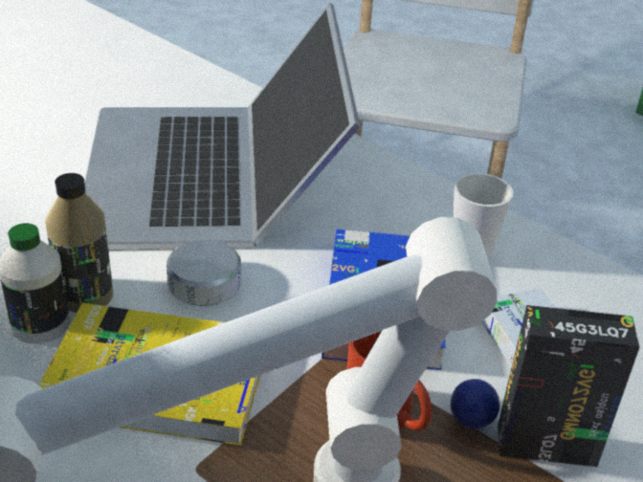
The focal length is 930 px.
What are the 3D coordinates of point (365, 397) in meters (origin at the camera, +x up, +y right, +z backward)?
(-0.128, 0.036, -0.763)

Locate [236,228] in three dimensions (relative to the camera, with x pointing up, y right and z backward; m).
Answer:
(0.016, -0.104, -1.148)

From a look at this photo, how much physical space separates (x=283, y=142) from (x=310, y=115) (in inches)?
2.25

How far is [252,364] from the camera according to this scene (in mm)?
674

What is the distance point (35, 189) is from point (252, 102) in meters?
0.344

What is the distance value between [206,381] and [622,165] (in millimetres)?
2347

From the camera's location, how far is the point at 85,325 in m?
0.979

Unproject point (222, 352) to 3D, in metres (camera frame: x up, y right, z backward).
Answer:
(-0.080, -0.071, -0.669)

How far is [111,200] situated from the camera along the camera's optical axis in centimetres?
118.2

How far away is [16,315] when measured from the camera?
0.968 m

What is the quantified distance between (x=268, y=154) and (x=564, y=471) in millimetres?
557

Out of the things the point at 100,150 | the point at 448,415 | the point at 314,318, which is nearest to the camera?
the point at 314,318

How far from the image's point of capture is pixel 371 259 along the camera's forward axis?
1.076 metres

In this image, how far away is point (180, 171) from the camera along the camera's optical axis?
1.238 meters

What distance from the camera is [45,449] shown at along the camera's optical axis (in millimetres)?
665

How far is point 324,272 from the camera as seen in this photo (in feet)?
3.633

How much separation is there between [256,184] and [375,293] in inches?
21.64

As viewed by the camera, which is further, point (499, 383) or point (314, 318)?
point (499, 383)

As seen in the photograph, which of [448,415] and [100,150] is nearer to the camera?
[448,415]

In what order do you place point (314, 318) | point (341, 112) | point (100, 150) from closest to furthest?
point (314, 318) → point (341, 112) → point (100, 150)

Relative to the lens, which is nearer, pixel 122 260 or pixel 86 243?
pixel 86 243

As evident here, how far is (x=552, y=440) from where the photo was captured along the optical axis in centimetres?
87.7

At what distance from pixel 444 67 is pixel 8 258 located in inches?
58.59
